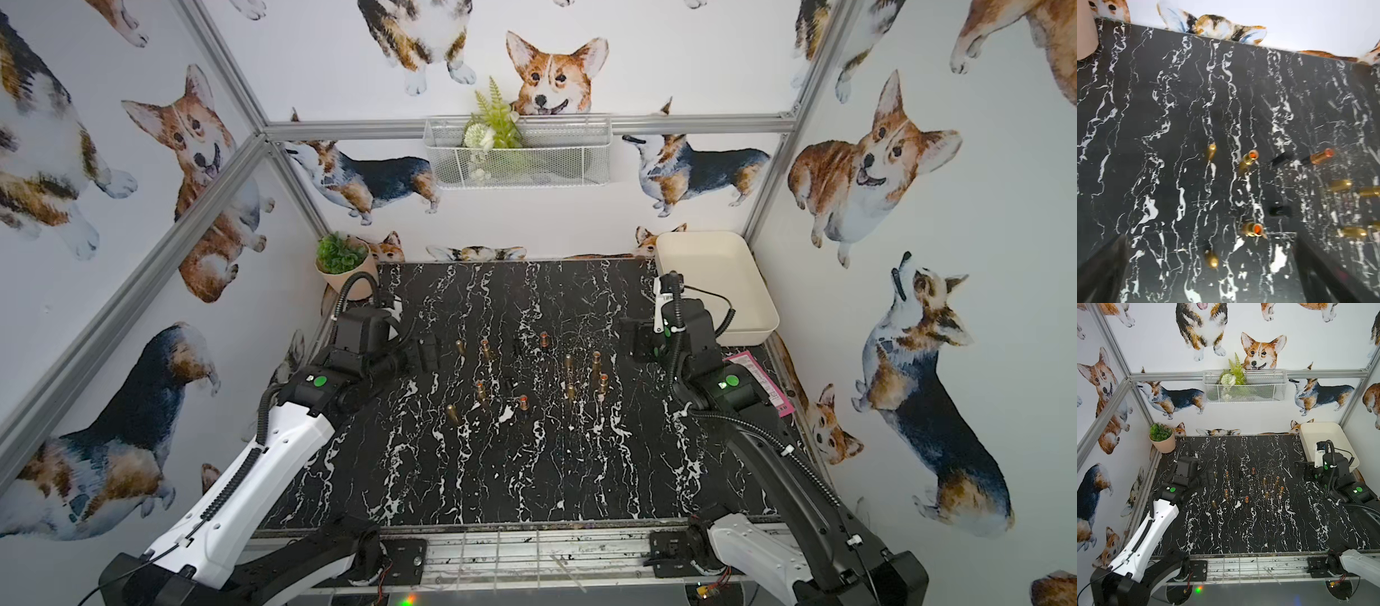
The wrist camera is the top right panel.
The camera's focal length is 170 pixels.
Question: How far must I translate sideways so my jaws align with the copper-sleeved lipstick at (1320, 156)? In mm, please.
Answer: 198 mm right

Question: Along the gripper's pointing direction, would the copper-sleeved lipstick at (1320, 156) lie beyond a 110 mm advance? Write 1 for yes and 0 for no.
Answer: 1

